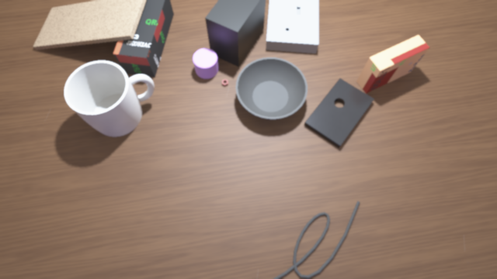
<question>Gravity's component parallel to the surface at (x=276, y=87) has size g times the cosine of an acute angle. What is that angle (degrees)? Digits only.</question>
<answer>90</answer>
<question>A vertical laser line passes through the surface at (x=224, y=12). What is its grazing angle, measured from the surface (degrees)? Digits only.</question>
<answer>90</answer>
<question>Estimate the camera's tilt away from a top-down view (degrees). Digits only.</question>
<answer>23</answer>
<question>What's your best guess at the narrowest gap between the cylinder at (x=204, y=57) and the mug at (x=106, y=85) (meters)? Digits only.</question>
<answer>0.07</answer>
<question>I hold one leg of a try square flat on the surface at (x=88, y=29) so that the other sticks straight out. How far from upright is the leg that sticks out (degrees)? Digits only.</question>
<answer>18</answer>
